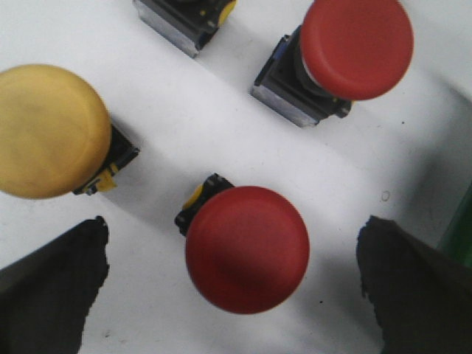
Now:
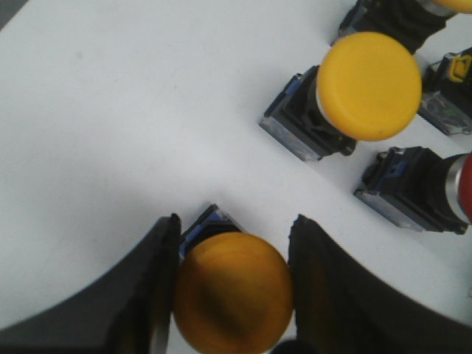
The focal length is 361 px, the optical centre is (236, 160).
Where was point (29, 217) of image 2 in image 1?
out of view
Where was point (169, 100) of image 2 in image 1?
out of view
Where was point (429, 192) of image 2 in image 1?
[295, 65]
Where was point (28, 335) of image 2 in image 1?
on the gripper
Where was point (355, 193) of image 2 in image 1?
[251, 92]
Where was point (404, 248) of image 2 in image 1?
[307, 149]
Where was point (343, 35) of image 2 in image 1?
out of view
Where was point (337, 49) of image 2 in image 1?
moved
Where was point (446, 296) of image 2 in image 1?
[354, 198]
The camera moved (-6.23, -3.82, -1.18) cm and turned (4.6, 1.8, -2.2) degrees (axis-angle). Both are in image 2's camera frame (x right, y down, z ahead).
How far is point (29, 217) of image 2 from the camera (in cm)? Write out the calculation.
Match in image 1: out of view, so can't triangulate
Depth ≈ 16.8 cm
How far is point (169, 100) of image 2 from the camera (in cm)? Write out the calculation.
Match in image 1: out of view, so can't triangulate
Depth ≈ 18.5 cm
